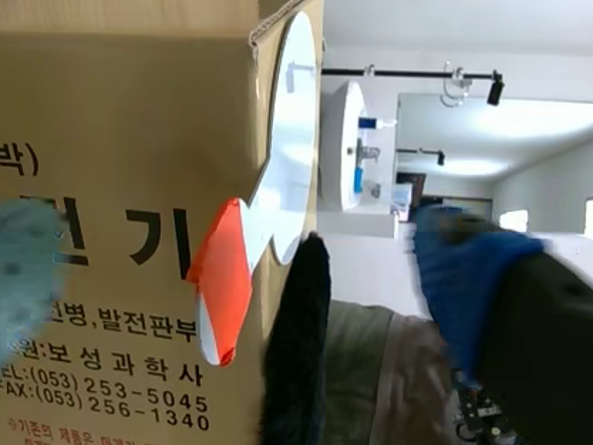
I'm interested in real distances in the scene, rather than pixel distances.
spatial distance the spot at pixel (585, 130) to the spot at pixel (533, 358):
2.61 metres
the spot at pixel (533, 358) z distance from camera:
0.09 metres
the spot at pixel (44, 387)–the spot at pixel (509, 158) distance:
2.66 metres
the spot at pixel (585, 130) camera depth:
2.37 metres
